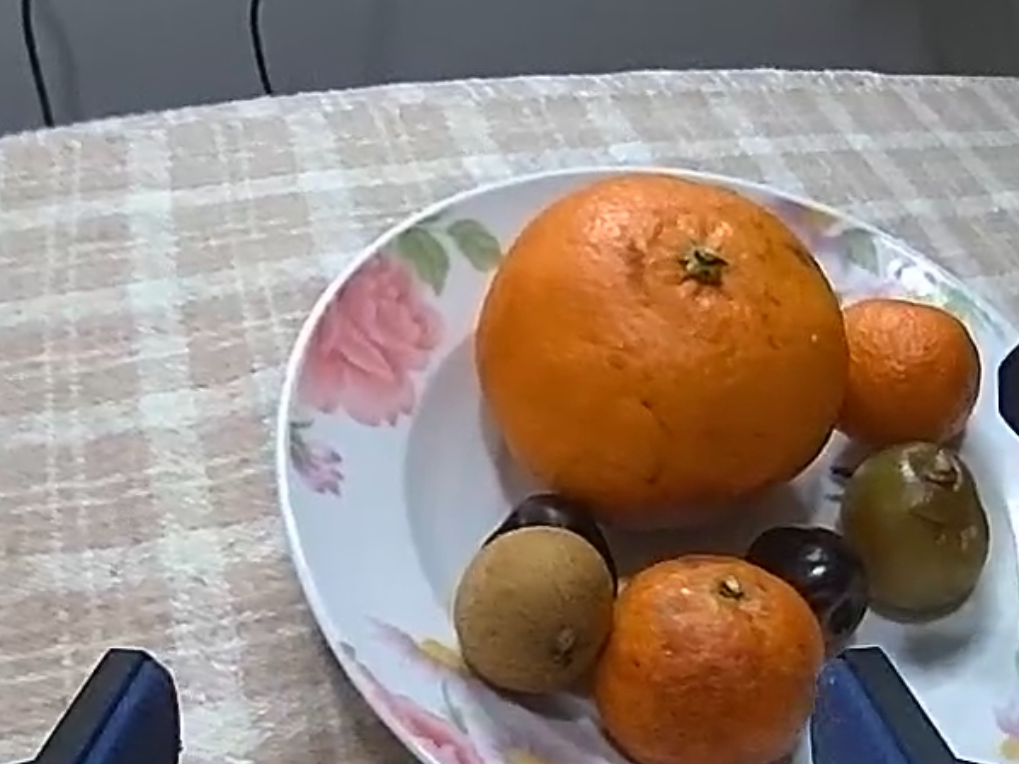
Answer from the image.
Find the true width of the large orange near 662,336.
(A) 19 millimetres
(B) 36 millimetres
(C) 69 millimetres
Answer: (C)
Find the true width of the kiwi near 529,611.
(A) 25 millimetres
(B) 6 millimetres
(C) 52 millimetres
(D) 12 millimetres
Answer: (A)
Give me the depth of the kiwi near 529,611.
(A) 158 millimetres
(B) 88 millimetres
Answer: (A)
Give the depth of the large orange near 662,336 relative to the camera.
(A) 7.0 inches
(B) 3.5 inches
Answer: (A)
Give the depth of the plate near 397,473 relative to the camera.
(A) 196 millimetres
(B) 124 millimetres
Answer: (A)
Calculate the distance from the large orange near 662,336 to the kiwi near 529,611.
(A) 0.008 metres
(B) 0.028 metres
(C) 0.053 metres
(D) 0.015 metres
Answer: (C)
